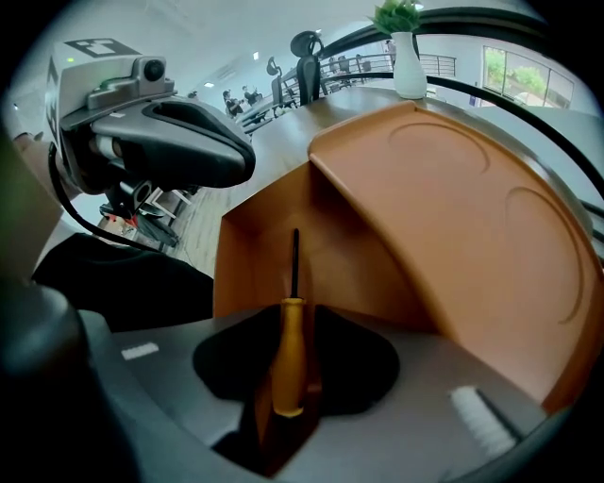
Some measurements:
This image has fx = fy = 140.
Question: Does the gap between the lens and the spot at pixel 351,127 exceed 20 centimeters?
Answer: No.

